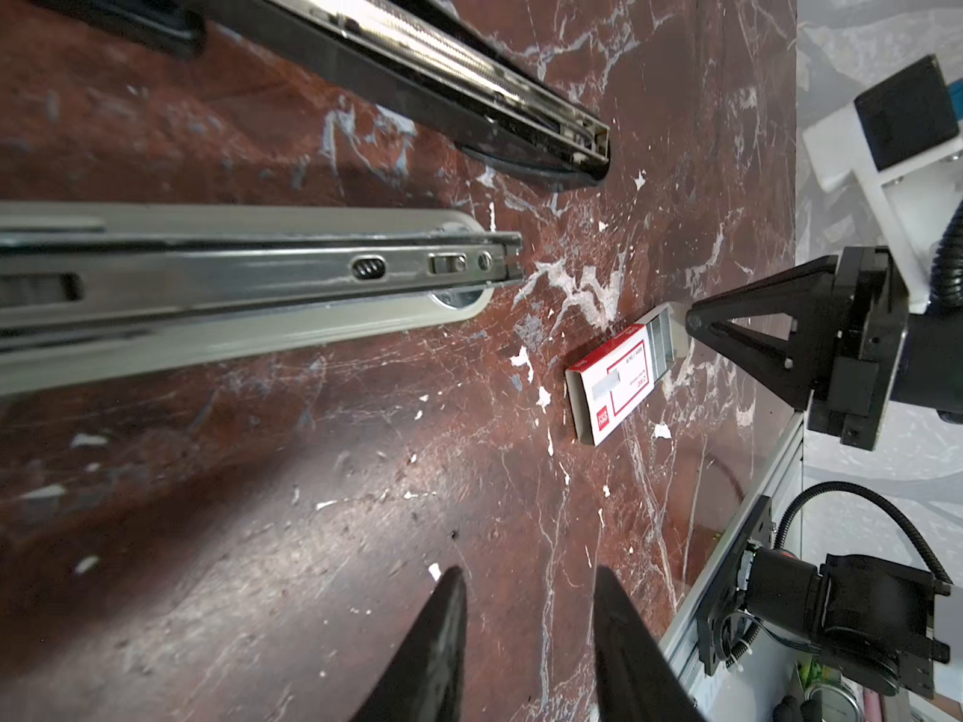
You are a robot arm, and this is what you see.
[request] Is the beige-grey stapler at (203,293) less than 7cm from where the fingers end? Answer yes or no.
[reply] no
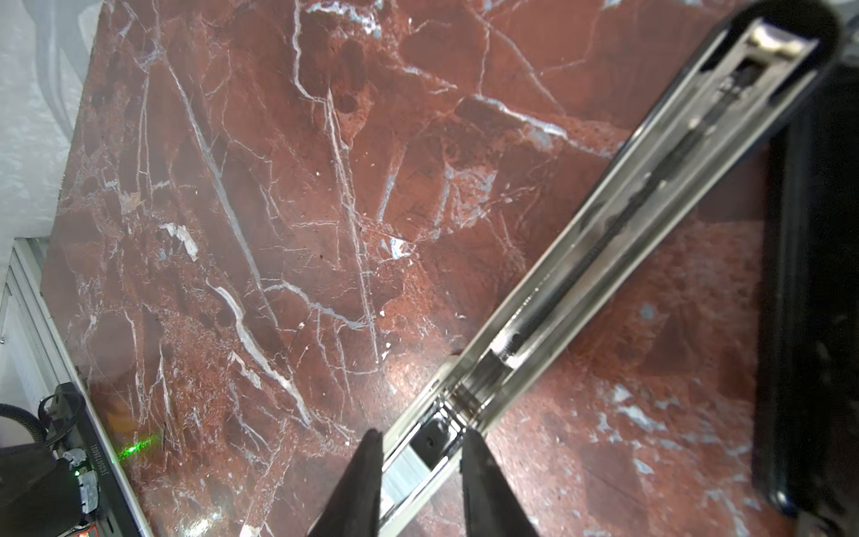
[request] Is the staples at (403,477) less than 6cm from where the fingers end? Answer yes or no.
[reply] yes
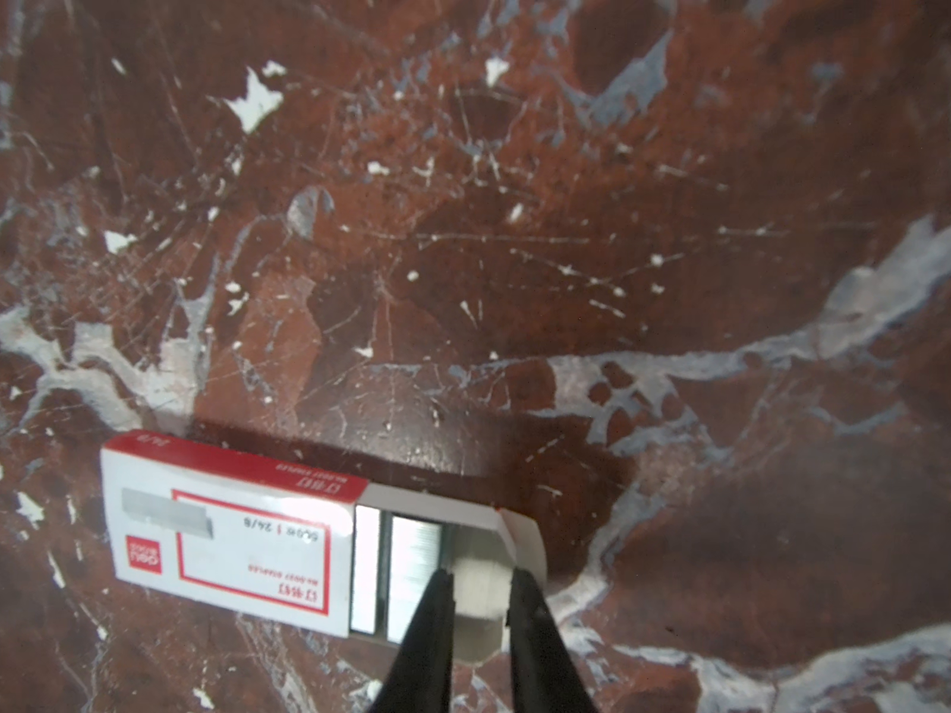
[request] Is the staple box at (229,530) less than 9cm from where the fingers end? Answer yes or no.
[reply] yes
